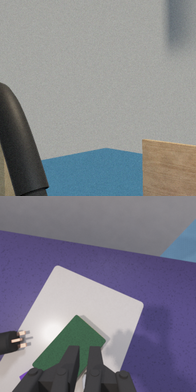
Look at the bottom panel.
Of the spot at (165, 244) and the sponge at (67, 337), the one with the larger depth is the spot at (165, 244).
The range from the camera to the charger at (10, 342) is 22.8 cm.
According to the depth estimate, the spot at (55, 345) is 23.2 cm from the camera.
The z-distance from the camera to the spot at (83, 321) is 24.2 cm.
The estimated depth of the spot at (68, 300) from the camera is 28.3 cm.
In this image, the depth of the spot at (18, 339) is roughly 23.1 cm.
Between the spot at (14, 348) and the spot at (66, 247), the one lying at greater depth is the spot at (66, 247).
